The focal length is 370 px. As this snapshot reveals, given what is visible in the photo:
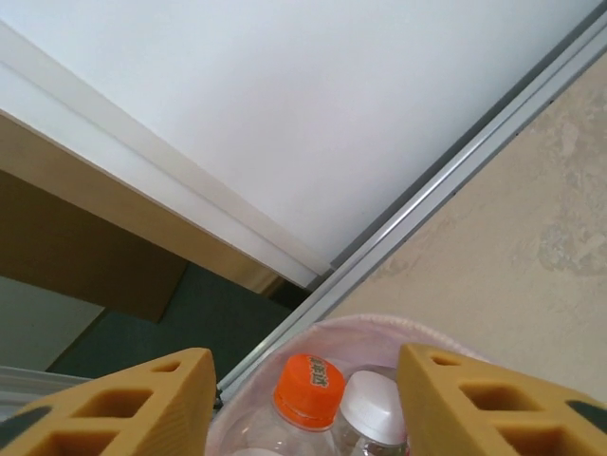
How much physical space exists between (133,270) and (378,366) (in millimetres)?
1768

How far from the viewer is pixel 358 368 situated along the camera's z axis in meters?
0.204

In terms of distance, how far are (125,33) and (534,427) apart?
385 millimetres

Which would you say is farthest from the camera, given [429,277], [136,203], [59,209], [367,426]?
[59,209]

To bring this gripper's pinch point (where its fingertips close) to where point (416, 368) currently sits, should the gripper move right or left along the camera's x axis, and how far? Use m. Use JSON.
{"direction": "right", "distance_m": 0.024}

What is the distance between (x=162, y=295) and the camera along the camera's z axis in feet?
6.310

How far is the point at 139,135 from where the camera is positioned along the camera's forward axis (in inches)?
14.98

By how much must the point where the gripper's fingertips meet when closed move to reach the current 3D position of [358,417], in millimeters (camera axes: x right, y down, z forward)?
(31, 69, 104)

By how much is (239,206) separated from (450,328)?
301 mm

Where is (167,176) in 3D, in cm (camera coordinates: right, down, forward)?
(-15.1, -5.6, 42.0)

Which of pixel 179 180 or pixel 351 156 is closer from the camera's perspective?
pixel 179 180

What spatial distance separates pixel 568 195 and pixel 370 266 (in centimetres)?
25.6

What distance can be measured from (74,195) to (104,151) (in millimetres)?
56

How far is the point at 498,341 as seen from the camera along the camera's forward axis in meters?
0.401

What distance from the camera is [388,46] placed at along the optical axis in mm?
445

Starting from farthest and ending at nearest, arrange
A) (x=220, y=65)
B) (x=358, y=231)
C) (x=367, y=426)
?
(x=358, y=231), (x=220, y=65), (x=367, y=426)

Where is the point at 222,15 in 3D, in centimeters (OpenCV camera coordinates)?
(-7.3, -19.9, 34.8)

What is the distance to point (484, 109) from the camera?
58.5 centimetres

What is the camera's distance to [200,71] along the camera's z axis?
369mm

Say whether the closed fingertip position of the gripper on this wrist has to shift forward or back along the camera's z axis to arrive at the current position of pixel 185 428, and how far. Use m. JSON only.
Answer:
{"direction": "back", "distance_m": 0.020}

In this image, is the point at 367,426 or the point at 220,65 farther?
the point at 220,65

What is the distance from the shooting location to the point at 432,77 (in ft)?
1.648

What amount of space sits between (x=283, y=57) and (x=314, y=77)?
47 mm

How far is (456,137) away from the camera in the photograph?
0.597m

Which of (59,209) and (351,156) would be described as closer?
(351,156)

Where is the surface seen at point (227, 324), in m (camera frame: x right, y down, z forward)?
(-0.331, 0.450, 1.687)

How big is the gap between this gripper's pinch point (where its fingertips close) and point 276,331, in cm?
51.3
